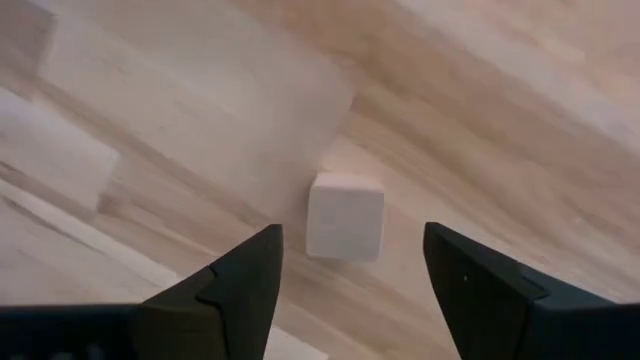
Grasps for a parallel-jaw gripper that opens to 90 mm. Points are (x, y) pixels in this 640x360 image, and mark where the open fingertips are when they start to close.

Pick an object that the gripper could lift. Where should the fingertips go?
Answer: [[289, 203], [402, 210]]

